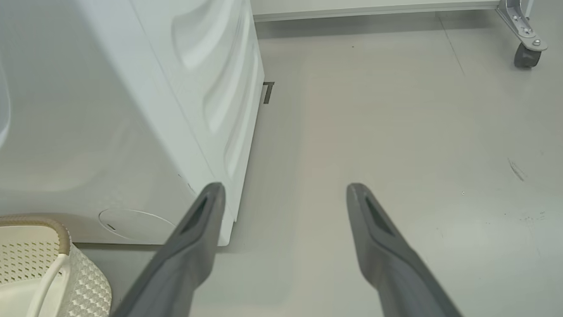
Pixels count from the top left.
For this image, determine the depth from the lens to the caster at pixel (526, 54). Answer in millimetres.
693 millimetres
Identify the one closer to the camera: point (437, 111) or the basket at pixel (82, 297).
The basket at pixel (82, 297)
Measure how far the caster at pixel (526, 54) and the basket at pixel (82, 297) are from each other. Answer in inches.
37.0 inches
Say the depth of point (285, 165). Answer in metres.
0.606 metres
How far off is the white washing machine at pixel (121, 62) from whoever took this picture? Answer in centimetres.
23.7 centimetres
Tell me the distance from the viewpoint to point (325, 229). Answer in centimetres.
49.9 centimetres
